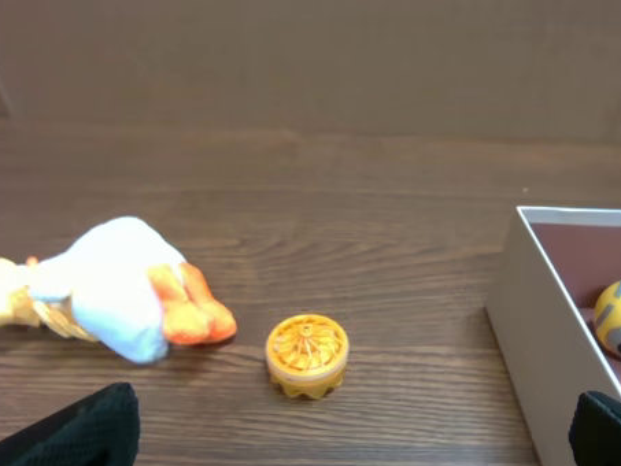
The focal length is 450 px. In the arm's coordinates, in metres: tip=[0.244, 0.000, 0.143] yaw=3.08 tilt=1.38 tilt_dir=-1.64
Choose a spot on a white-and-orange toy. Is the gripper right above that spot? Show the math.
White-and-orange toy: at (117, 293)
Where the gripper would land: below the picture
Gap right in the picture ≈ -0.131 m
Gap up in the picture ≈ 0.130 m
Picture right, in the arm's axes = (cos(yaw), sin(yaw)) = (cos(3.08), sin(3.08)) = (-0.998, 0.062)
Picture up, in the arm's axes = (-sin(yaw), cos(yaw)) = (-0.062, -0.998)
Move = gap right × picture right + gap up × picture up = -0.131 × (-0.998, 0.062) + 0.130 × (-0.062, -0.998) = (0.123, -0.138) m
Target = tip + move = (0.244, 0.000) + (0.123, -0.138) = (0.367, -0.138) m
Distance to move = √(0.123² + (-0.138)²) = 0.185 m
Lined up (within 0.02 m)? 0.185 ≥ 0.02, so no
